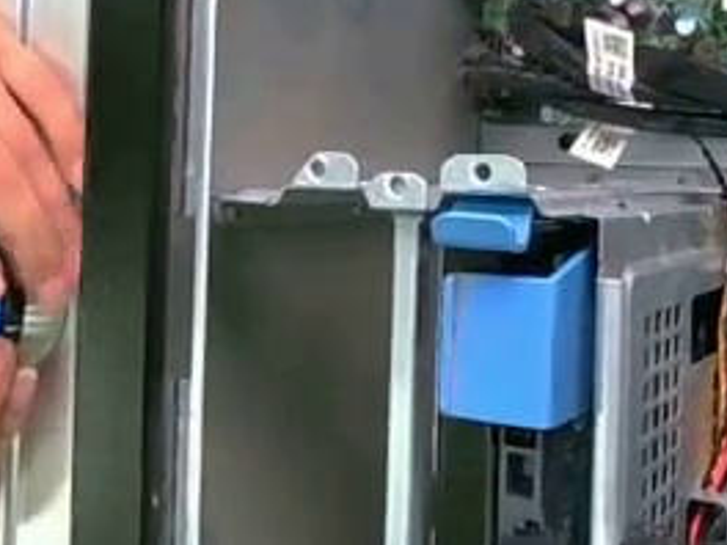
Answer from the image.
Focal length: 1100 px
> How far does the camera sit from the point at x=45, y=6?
About 48.4cm
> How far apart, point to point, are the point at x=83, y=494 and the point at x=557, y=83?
About 14.3cm
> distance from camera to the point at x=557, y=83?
About 27.1cm
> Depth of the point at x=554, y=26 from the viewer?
About 28.1cm
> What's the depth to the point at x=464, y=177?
About 19.5cm
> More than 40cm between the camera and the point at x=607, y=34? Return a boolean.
False
